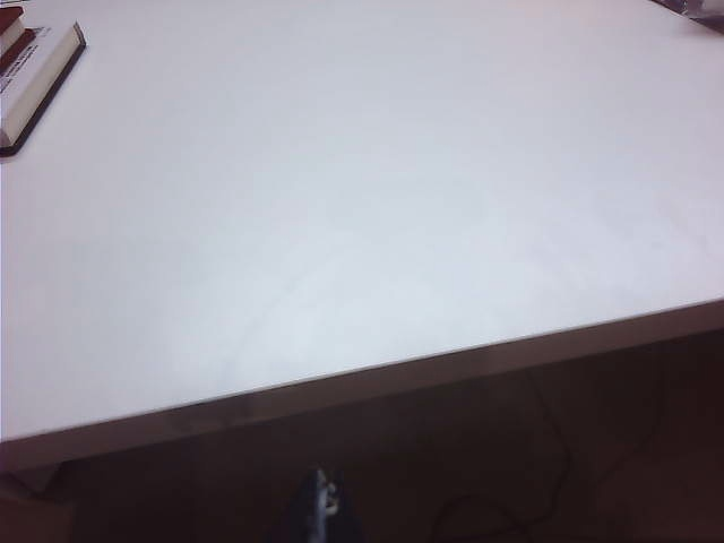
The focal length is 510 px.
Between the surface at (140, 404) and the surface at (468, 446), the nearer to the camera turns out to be the surface at (140, 404).
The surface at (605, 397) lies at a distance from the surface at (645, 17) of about 74.2 centimeters.
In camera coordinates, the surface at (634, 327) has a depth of 22.9 centimeters.
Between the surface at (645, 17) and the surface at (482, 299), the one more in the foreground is the surface at (482, 299).
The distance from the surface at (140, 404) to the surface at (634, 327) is 21.3 centimeters.
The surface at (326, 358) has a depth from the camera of 22.1 centimeters.
